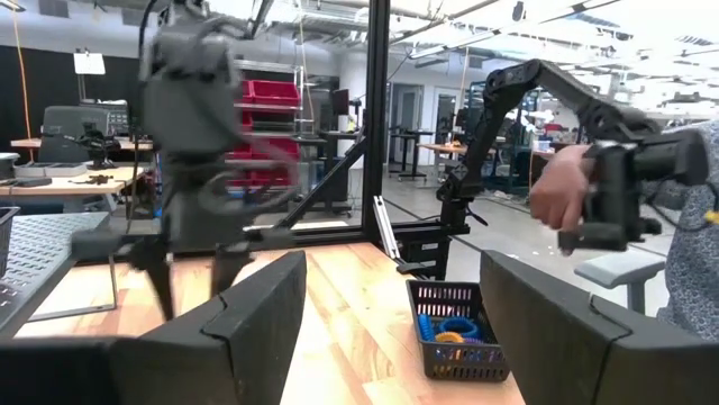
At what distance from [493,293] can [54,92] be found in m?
4.561

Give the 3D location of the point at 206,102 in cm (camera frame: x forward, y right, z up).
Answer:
(26.1, -11.3, 7.4)

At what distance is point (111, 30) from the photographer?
3.685 m

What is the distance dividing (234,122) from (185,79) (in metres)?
0.043

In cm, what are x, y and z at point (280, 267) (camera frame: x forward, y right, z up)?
(9.3, -2.1, -1.6)

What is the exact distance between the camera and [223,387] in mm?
57

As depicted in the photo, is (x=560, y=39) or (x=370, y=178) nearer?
(x=370, y=178)

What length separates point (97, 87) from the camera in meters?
3.508

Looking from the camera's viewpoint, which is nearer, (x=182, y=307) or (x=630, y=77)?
(x=182, y=307)

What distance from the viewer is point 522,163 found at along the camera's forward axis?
523.3 centimetres

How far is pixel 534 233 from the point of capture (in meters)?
3.939

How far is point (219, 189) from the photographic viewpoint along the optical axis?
0.283 meters

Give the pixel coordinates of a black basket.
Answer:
(456, 331)

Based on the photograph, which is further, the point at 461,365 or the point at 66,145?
the point at 66,145

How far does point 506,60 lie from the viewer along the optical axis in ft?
16.188

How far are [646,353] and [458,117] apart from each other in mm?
5346

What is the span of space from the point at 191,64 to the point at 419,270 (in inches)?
20.53

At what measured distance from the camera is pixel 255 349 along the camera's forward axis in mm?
69
